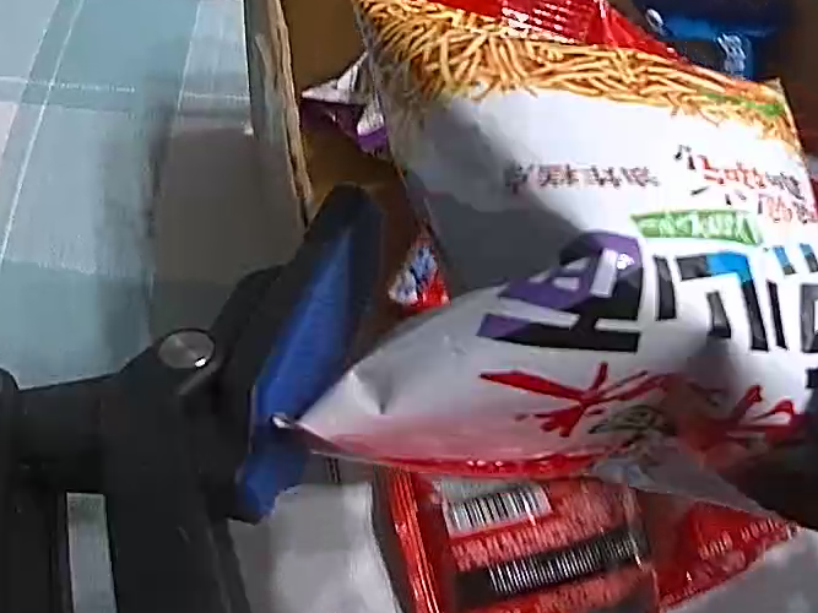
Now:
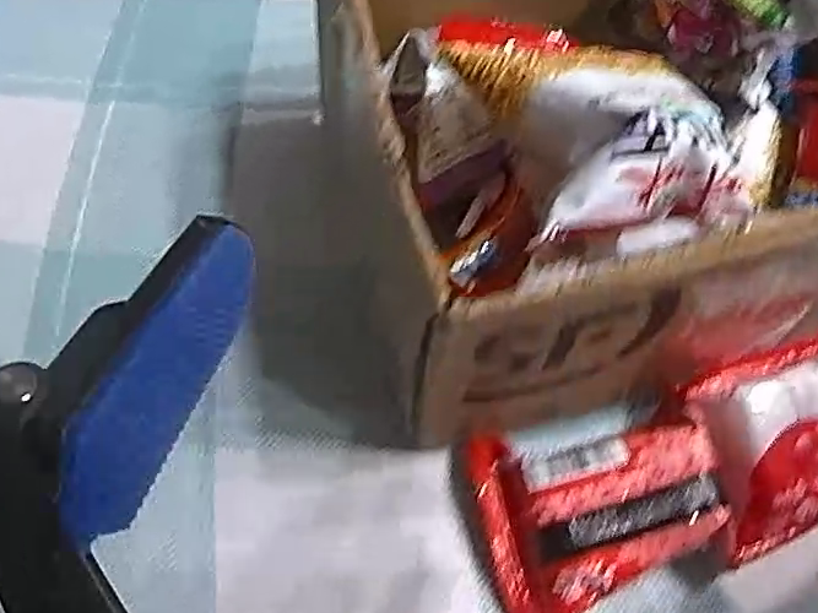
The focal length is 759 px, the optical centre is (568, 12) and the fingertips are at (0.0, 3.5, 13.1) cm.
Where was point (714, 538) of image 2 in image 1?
[636, 590]
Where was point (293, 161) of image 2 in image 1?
[223, 173]
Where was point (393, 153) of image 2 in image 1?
[301, 183]
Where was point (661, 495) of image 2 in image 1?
[581, 547]
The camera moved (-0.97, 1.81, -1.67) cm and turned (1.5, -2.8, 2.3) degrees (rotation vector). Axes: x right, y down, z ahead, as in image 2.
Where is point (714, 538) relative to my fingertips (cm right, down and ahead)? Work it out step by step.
Same point in image 1: (636, 590)
Lens distortion: too large to triangulate
Estimated depth ≈ 22.4 cm
Right of the camera ≈ 5.3 cm
Down from the camera ≈ 19.2 cm
Offset = (right, down, depth) - fingertips = (5.3, 19.2, 22.4) - (0.0, 3.5, 13.1) = (5.3, 15.7, 9.3) cm
Would the fingertips close on that exact spot? no
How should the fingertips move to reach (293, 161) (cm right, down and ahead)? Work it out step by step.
Same point in image 1: (223, 173)
Lens distortion: too large to triangulate
Estimated depth ≈ 35.1 cm
Right of the camera ≈ -13.5 cm
Down from the camera ≈ 7.3 cm
Offset = (right, down, depth) - fingertips = (-13.5, 7.3, 35.1) - (0.0, 3.5, 13.1) = (-13.5, 3.8, 22.0) cm
Would the fingertips close on that exact spot? no
